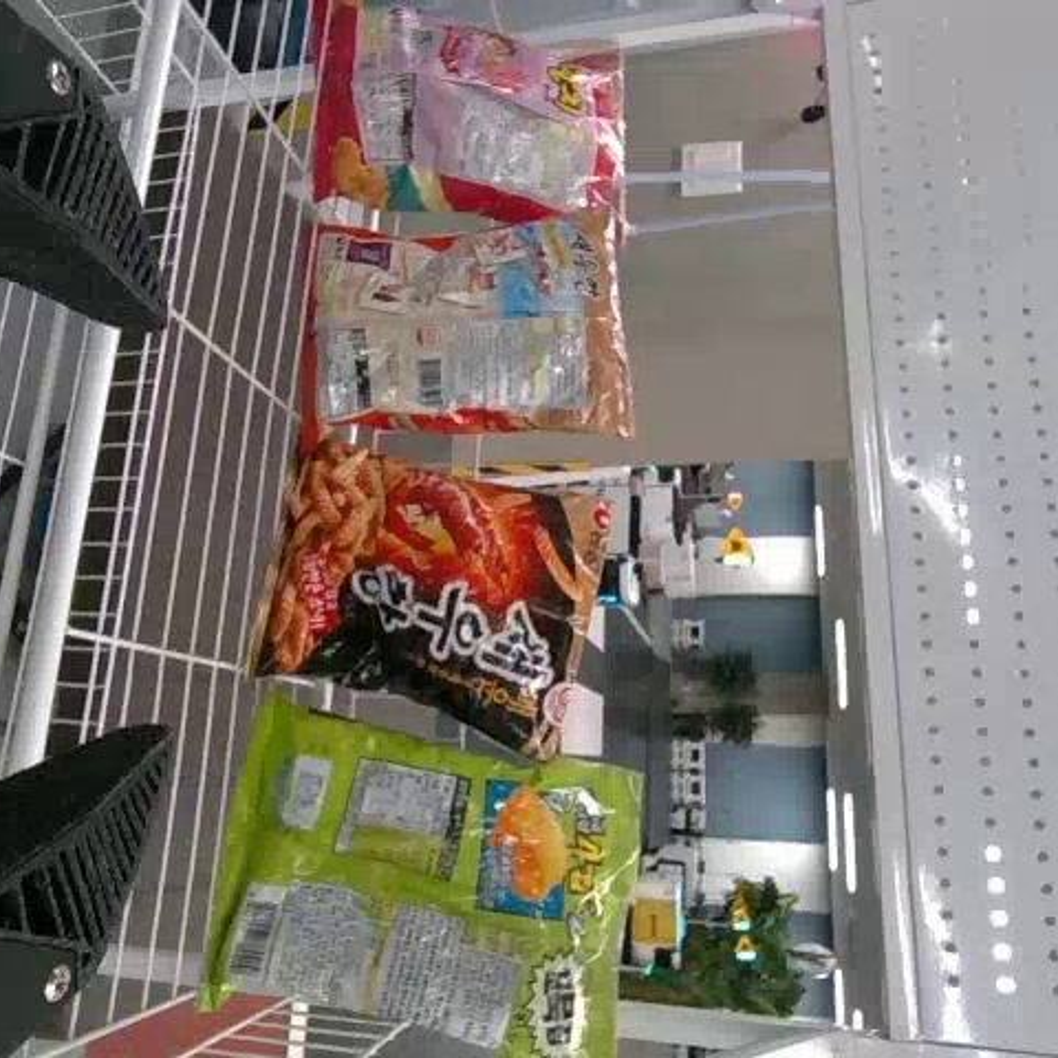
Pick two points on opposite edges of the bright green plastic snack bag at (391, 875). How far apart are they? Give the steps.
True span ≈ 22.1 cm
Opposite edges: (226, 848), (624, 913)
Span in the image = √((624 − 226)² + (913 − 848)²) = 403 px
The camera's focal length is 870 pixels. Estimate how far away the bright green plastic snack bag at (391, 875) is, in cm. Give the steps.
Distance = focal length × true span ÷ span in the image = 870 × 22.1 ÷ 403 = 47.7 cm
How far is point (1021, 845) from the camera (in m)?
0.460
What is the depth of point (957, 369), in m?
0.536
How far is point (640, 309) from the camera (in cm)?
171.4
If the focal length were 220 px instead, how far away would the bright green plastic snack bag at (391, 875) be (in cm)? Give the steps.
Distance = focal length × true span ÷ span in the image = 220 × 22.1 ÷ 403 = 12.1 cm
